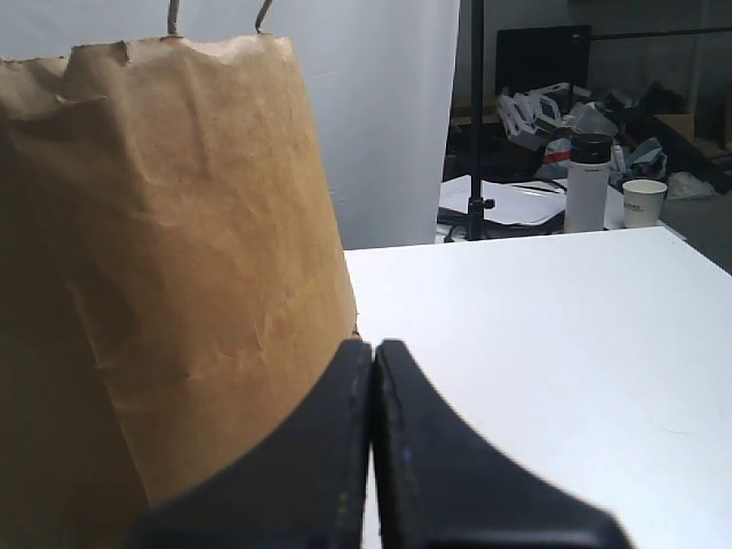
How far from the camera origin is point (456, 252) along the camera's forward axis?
0.692 metres

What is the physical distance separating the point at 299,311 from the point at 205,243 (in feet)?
0.265

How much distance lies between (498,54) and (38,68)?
2.548 meters

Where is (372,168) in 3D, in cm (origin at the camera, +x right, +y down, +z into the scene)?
(1.4, -16.0, 106.7)

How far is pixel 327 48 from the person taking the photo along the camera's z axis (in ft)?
3.205

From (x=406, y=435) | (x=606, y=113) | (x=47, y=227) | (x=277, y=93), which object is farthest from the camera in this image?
(x=606, y=113)

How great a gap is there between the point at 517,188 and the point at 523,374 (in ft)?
2.961

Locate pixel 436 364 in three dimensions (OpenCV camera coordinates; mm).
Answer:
(62, 96, 488)

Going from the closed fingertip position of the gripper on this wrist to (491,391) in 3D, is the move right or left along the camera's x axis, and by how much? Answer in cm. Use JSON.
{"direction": "right", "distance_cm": 9.9}

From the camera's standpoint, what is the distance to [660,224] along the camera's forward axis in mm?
1065

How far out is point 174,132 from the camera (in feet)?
0.739

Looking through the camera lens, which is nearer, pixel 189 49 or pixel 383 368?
pixel 383 368

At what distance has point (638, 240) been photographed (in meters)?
0.692

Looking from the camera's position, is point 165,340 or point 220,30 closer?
point 165,340

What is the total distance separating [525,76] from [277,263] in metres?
2.505

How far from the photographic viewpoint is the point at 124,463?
23.5 centimetres

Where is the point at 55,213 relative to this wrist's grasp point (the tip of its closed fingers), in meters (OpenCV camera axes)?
(-0.111, -0.048, 0.081)

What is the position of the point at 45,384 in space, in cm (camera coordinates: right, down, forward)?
(-12.6, 5.2, 22.4)

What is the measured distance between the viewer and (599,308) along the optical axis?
1.821 feet

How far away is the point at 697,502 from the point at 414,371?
338mm

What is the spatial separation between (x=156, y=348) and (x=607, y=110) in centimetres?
217.3

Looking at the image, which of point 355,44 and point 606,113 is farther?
point 606,113

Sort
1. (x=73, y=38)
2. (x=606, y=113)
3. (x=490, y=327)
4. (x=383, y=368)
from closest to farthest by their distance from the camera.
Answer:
(x=383, y=368) < (x=490, y=327) < (x=73, y=38) < (x=606, y=113)

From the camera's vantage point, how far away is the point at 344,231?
44.15 inches

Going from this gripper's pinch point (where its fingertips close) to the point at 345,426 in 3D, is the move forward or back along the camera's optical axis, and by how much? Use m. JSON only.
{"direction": "back", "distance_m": 0.040}

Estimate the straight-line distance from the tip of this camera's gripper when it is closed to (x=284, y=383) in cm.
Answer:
17.4

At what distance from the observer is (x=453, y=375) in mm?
472
